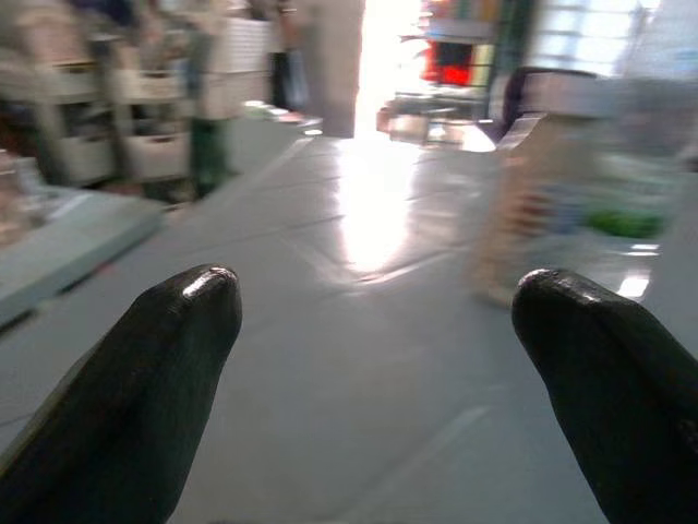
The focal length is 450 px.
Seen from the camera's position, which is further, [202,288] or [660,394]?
[202,288]

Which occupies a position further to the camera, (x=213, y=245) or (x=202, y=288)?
(x=213, y=245)

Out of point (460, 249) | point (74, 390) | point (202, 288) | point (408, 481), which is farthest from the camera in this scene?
point (460, 249)

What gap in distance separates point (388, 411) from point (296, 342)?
6.5cm

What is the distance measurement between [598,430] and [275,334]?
0.183m

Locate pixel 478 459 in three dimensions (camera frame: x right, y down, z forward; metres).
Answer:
(0.047, 0.075, 0.167)

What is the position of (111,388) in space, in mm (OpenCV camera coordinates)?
(-32, 17, 59)

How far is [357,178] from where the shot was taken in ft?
1.838

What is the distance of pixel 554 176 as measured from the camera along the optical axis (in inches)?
9.17

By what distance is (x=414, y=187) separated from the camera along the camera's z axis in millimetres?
539

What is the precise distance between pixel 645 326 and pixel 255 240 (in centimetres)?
31.3

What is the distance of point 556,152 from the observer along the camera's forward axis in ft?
0.754

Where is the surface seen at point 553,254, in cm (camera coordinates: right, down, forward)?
(11.2, -0.3, 24.8)

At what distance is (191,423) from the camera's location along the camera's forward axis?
2.96 inches

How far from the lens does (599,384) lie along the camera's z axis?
0.072 meters

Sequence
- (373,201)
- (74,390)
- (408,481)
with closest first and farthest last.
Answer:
(74,390) → (408,481) → (373,201)

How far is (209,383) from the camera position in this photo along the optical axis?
8.6 centimetres

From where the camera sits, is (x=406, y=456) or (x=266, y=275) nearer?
(x=406, y=456)

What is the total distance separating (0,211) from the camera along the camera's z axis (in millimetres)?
876

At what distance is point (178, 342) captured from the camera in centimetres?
6.9

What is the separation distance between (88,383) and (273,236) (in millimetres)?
309

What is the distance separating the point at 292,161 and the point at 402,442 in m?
0.507
